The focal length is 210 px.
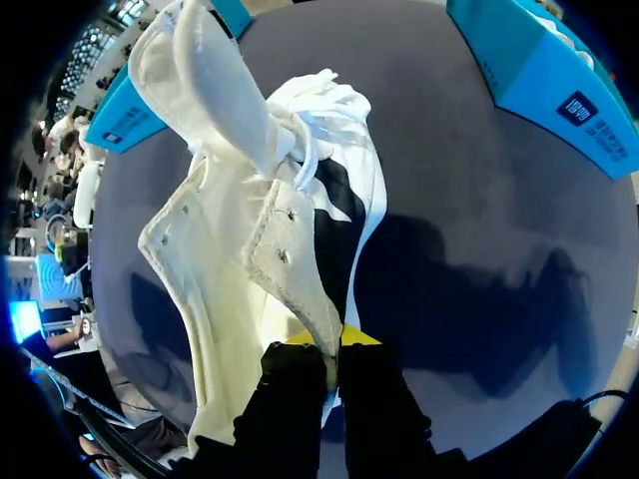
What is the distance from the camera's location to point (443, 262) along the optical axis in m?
0.163

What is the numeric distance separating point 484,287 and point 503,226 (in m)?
0.062

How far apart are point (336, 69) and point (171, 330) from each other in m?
0.417

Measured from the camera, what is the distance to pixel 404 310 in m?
0.169

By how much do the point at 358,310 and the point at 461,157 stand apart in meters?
0.174

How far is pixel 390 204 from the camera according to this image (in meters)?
0.173

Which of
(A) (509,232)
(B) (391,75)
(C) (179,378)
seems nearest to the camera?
(A) (509,232)

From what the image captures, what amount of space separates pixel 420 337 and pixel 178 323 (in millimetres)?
301

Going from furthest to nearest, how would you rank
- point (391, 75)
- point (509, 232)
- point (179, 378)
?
1. point (179, 378)
2. point (391, 75)
3. point (509, 232)

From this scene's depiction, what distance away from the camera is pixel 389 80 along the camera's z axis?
174 millimetres

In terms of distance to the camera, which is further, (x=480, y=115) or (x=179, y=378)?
(x=179, y=378)

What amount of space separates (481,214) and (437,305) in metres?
0.093

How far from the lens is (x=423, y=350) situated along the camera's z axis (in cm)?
16.4

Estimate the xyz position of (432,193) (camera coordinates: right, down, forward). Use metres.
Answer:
(0.087, -0.046, 0.166)

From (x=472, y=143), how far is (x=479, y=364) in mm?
225

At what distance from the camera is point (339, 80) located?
184mm

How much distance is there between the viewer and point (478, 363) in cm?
15.1

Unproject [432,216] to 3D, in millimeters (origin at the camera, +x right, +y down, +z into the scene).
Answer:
(86, -25, 166)

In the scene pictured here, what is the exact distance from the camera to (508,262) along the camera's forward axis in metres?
0.150

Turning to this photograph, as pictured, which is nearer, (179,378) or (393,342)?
(393,342)

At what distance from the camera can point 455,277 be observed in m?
0.161

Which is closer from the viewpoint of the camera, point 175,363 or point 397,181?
point 397,181

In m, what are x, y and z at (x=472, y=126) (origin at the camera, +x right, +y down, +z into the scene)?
(0.145, -0.124, 0.157)
